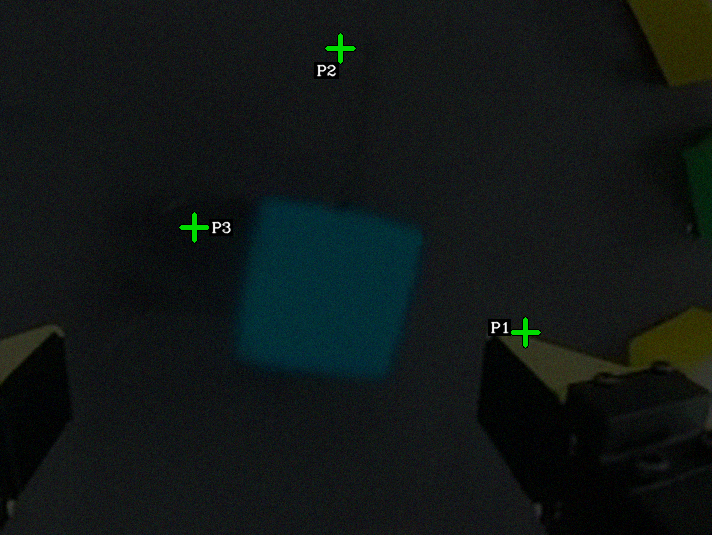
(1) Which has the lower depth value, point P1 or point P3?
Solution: point P3
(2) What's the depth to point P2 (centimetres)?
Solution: 12.9
